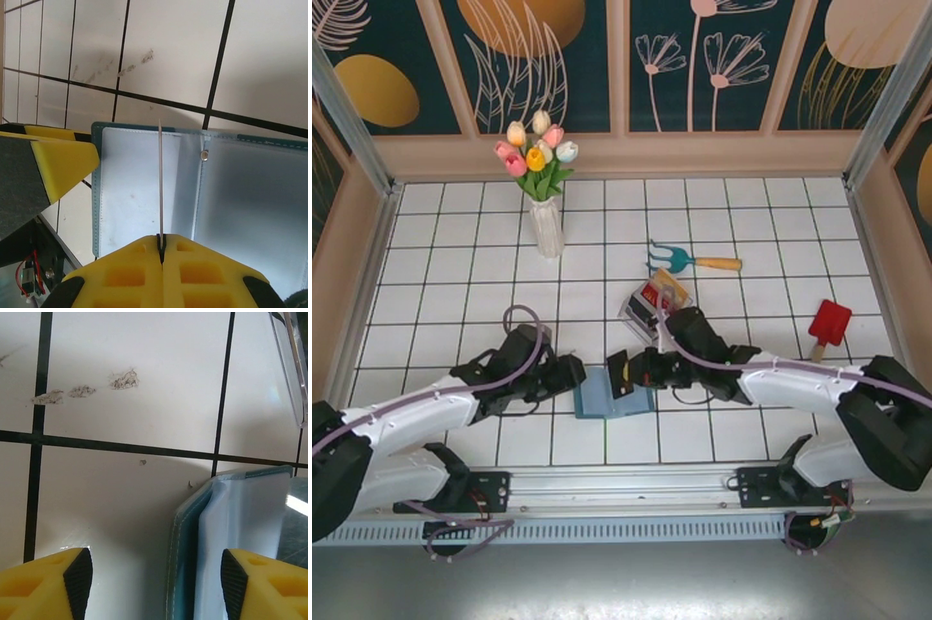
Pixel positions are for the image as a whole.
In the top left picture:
**Is the gripper lined up with the small snap stud at (205,154) to within 12 mm?**
No.

**How far is the small snap stud at (205,154) in front of your fingers, counting only the direction they point? (Unit: mm)**
65

